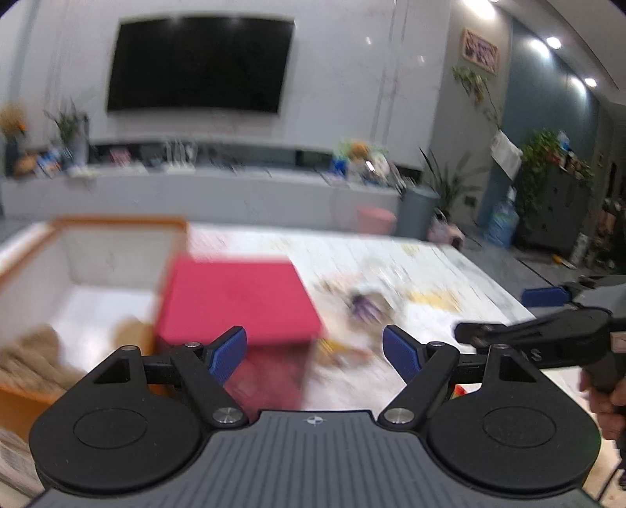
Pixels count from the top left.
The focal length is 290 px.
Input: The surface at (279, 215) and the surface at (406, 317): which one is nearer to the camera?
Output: the surface at (406, 317)
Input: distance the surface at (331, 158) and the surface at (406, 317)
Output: 5.8 ft
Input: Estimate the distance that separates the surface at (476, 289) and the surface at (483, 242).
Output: 7.0 ft
